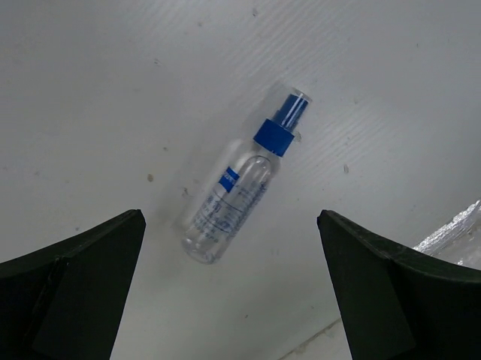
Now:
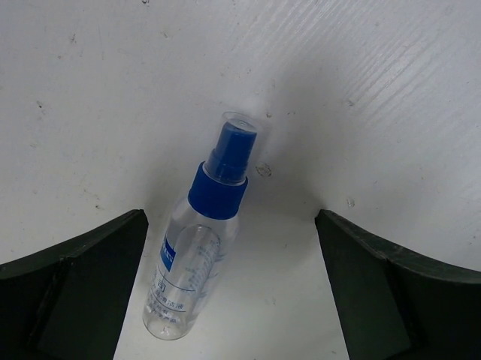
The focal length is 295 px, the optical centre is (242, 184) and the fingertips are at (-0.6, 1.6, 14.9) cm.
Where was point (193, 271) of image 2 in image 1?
[247, 192]
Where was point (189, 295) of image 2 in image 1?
[237, 215]
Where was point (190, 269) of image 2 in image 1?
[245, 191]
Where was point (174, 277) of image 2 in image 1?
[231, 197]
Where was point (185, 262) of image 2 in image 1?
[243, 185]
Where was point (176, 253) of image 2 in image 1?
[240, 176]
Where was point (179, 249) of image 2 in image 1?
[242, 174]
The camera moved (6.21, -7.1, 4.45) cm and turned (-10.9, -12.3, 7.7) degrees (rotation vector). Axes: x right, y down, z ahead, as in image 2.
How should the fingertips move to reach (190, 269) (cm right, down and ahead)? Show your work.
Same point in image 1: (245, 191)
Lens distortion: small
With the camera's turn undone = (245, 191) rotated by (10.9, 12.3, -7.7) degrees = (307, 129)
Shift in y = 129 − 269 = -140 px
Pixels from centre = 129 − 184 = -55 px
Depth = (focal length × move down − pixels from centre × move ahead) ÷ shift = (295 × (-7.1) − (-55) × 4.45) ÷ (-140) = (-2094.5 − (-244.75)) ÷ (-140) = -1849.75 ÷ (-140) = 13.2 cm
Right of the camera = (x − centre x) × depth ÷ focal length = (190 − 242) × 13.2 ÷ 295 = -2.3 cm
Down from the camera = (y − centre y) × depth ÷ focal length = (269 − 184) × 13.2 ÷ 295 = 3.8 cm
From the fingertips = (right, down, depth) − fingertips = (-2.3, 3.8, 13.2) − (-0.6, 1.6, 14.9) = (-1.7, 2.2, -1.7) cm
If I closed now, would that point be between the fingertips? maybe
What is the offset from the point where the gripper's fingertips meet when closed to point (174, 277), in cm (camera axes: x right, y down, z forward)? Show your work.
Same point in image 1: (231, 197)
Lens distortion: small
With the camera's turn undone = (231, 197) rotated by (10.9, 12.3, -7.7) degrees = (293, 137)
Shift in y = 137 − 277 = -140 px
Pixels from centre = 137 − 184 = -47 px
Depth = (focal length × move down − pixels from centre × move ahead) ÷ shift = (295 × (-7.1) − (-47) × 4.45) ÷ (-140) = (-2094.5 − (-209.15)) ÷ (-140) = -1885.35 ÷ (-140) = 13.5 cm
Right of the camera = (x − centre x) × depth ÷ focal length = (174 − 242) × 13.5 ÷ 295 = -3.1 cm
Down from the camera = (y − centre y) × depth ÷ focal length = (277 − 184) × 13.5 ÷ 295 = 4.3 cm
From the fingertips = (right, down, depth) − fingertips = (-3.1, 4.3, 13.5) − (-0.6, 1.6, 14.9) = (-2.5, 2.7, -1.4) cm
If I closed now, would that point be between the fingertips? maybe
